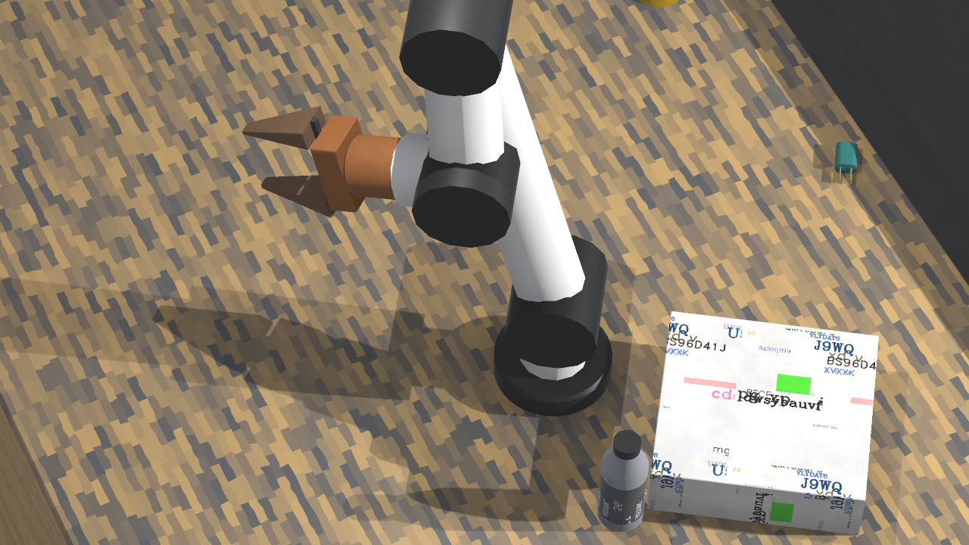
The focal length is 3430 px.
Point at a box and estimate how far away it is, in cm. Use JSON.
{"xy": [764, 423], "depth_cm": 374.6}
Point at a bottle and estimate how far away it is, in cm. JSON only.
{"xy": [623, 483], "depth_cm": 366.5}
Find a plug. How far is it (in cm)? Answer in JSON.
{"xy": [845, 158], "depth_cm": 403.5}
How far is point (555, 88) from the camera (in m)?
4.116
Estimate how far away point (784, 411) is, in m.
3.756
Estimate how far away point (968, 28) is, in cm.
439.9
